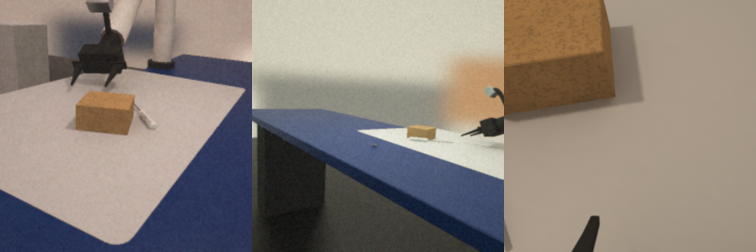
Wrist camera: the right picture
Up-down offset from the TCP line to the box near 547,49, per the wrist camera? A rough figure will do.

Seen from the wrist camera, the box near 547,49 sits off the gripper axis vertically, at 2 inches up.

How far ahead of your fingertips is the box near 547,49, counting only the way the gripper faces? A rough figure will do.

The remaining forward travel before the fingers are even with the box near 547,49 is 3 inches.

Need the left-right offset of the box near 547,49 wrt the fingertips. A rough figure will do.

The side-to-side move that centers the gripper on the box near 547,49 is 3 inches left.

